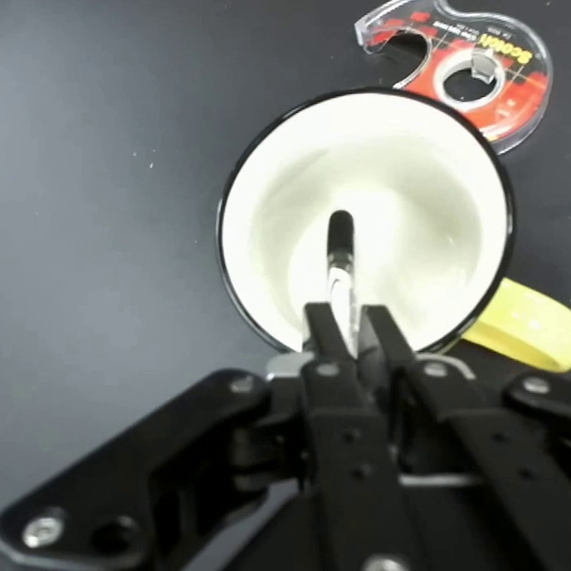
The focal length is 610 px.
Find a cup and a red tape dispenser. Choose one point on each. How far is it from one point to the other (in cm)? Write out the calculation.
Cup: pixel (279, 197), depth ≈ 21.2 cm
Red tape dispenser: pixel (503, 81), depth ≈ 26.3 cm
Offset across the image ≈ 11.5 cm
Depth offset = 26.3 − 21.2 = 5.1 cm
Straight-line distance = √(offset across the image² + depth offset²) = √(11.5² + 5.1²) = 12.6 cm
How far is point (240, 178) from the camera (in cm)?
20.8
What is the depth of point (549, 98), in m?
0.27
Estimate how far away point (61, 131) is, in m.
0.35
